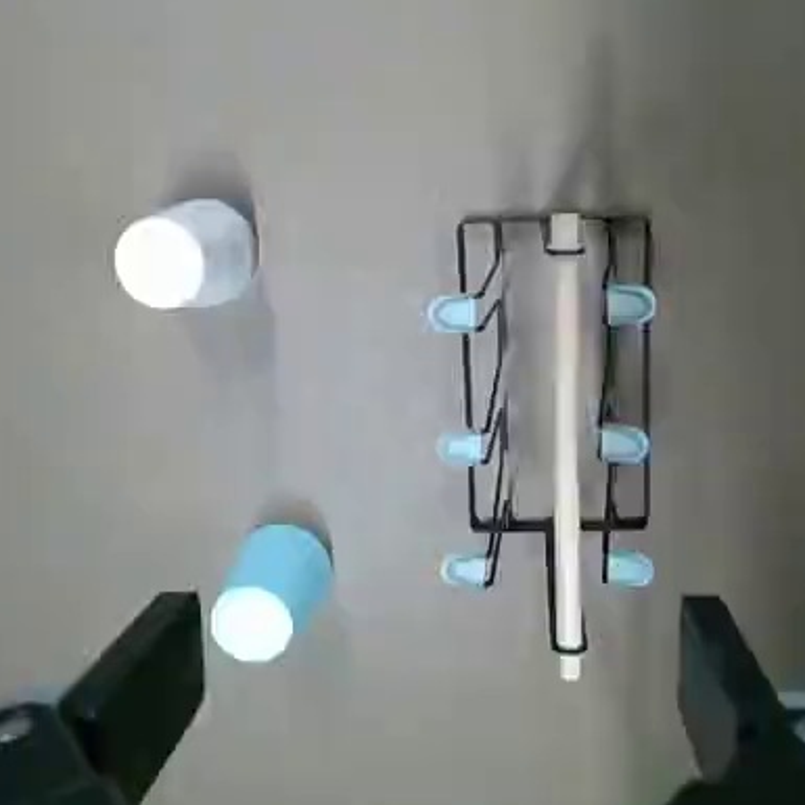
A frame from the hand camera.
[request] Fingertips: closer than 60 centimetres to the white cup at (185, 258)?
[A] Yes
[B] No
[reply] [A]
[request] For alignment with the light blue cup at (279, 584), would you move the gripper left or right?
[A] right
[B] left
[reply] [B]
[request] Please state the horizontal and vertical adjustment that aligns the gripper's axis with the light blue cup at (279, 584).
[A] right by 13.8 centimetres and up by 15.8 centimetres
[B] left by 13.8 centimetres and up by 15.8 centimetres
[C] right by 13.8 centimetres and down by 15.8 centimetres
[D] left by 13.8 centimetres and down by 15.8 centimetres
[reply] [D]
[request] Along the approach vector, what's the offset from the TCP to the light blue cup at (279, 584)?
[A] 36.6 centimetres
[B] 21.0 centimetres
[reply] [A]
